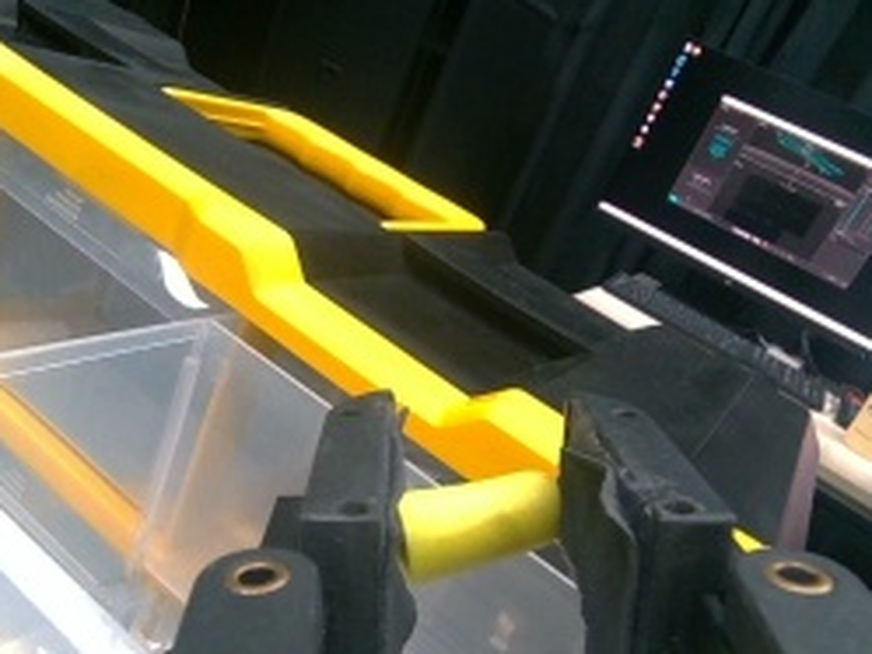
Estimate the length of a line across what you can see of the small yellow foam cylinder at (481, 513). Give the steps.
Real span: about 1.0 cm
Opposite edges: (475, 482), (490, 557)
Span in pixels = sqrt((490 - 475)^2 + (557 - 482)^2) = 76 px
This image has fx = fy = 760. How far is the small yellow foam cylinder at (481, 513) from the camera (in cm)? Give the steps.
Distance = focal length * real span / span in pixels = 760 * 1.0 / 76 = 10.0 cm
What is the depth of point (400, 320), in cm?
18.9
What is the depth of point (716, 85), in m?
1.376
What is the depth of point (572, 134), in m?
1.915
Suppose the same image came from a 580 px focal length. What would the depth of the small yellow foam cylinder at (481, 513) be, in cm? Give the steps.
Distance = focal length * real span / span in pixels = 580 * 1.0 / 76 = 7.6 cm
